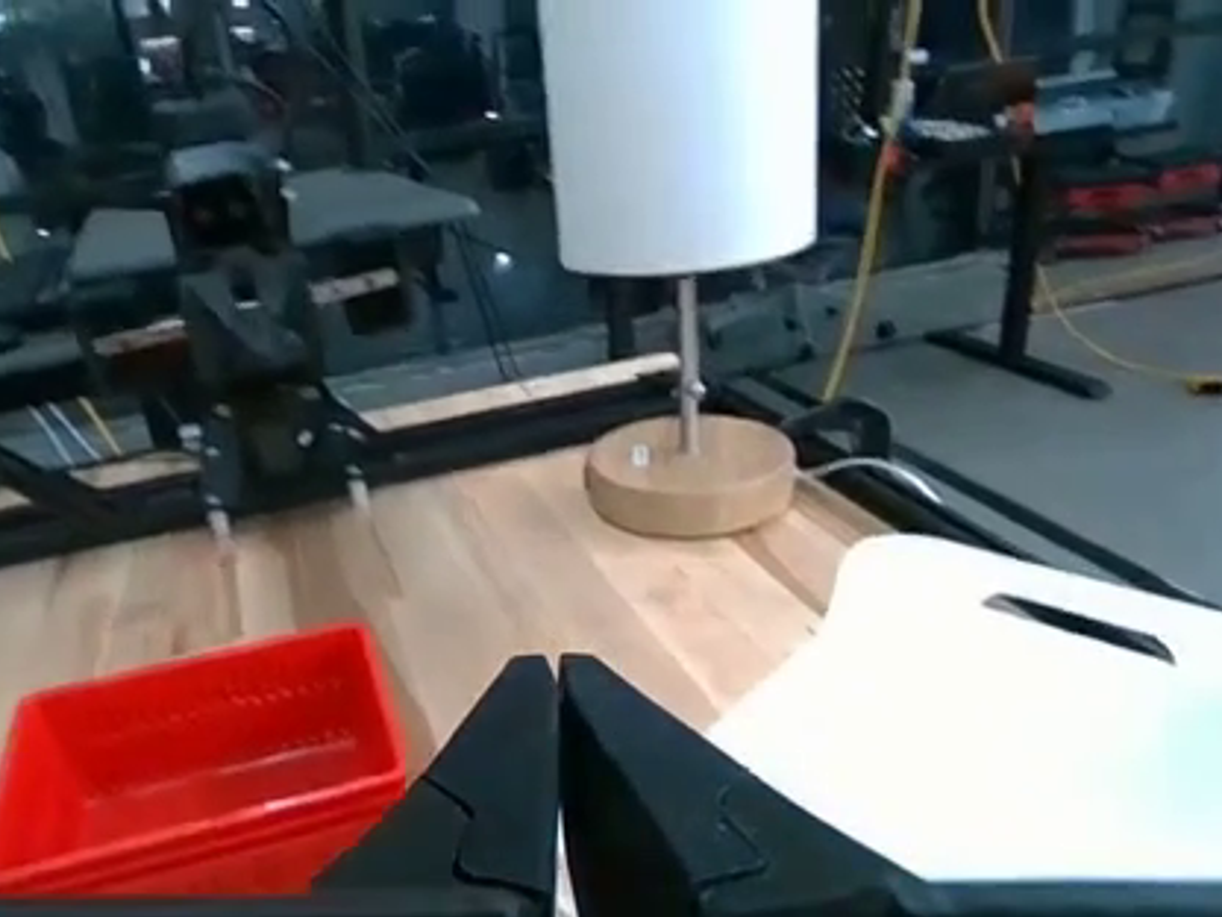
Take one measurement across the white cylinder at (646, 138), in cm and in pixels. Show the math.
Real size ≈ 15.2 cm
Edge pixels: (550, 138), (815, 138)
Size in pixels = 815 - 550 = 265 px
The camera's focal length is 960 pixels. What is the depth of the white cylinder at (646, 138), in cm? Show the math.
Depth = focal length * real size / size in pixels = 960 * 15.2 / 265 = 55.1 cm
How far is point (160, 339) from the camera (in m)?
0.53
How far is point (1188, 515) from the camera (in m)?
2.22
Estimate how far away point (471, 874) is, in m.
0.06
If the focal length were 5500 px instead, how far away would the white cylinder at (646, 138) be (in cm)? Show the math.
Depth = focal length * real size / size in pixels = 5500 * 15.2 / 265 = 315.5 cm
